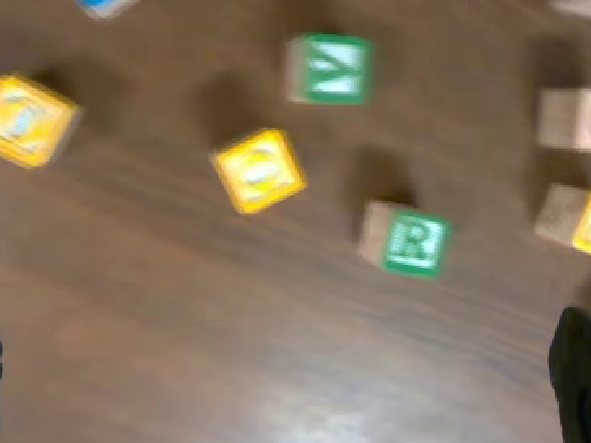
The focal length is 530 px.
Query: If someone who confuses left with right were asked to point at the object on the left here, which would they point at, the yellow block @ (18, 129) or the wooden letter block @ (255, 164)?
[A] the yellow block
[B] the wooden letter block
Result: [B] the wooden letter block
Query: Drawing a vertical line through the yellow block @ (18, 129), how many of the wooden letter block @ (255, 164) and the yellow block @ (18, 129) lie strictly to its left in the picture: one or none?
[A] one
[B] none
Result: [B] none
